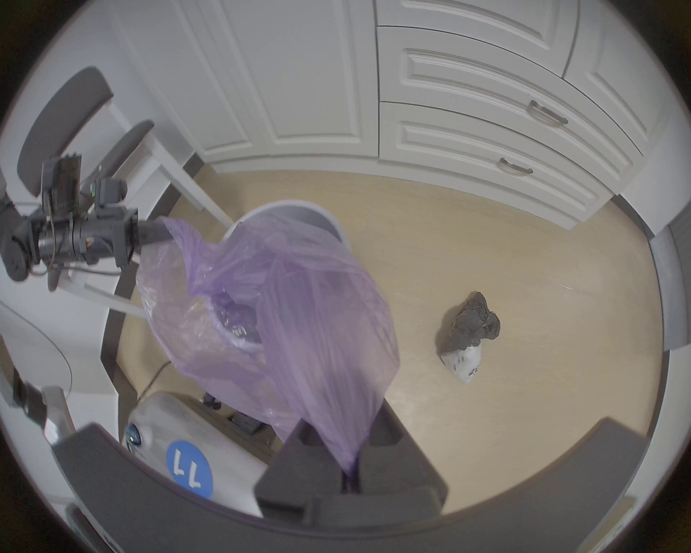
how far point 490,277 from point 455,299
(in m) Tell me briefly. About 0.133 metres, straight-line.
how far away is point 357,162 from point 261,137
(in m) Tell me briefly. About 0.346 metres.
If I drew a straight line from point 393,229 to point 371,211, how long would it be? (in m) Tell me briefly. That's roughly 0.093 metres.
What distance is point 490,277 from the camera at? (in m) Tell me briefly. 0.432 metres.
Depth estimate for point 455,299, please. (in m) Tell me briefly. Estimated at 0.427 metres.
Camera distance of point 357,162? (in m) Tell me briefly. 0.564 metres, roughly.
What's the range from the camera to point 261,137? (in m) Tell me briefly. It's about 0.515 metres away.
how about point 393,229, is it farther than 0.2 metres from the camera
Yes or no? yes
